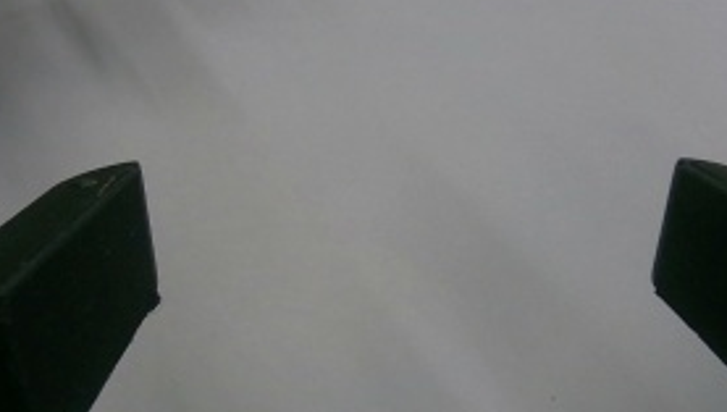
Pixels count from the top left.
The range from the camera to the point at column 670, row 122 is 10 in.
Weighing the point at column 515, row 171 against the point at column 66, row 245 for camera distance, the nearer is the point at column 66, row 245.
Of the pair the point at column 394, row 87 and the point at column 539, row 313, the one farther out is the point at column 394, row 87.
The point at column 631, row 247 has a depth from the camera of 9 in.
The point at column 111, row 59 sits 13 in from the camera.
